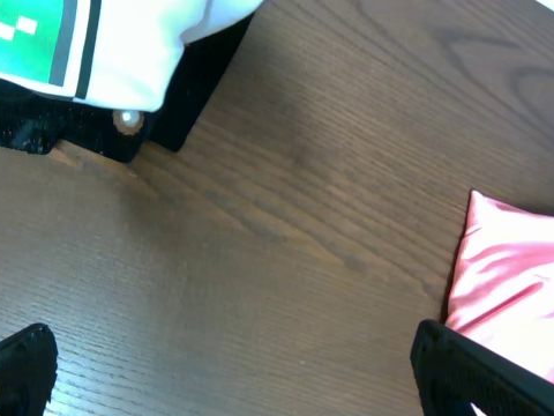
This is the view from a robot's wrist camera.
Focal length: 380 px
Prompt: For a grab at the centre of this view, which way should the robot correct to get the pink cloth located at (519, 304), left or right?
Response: right

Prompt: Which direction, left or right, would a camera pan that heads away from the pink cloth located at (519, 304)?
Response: left

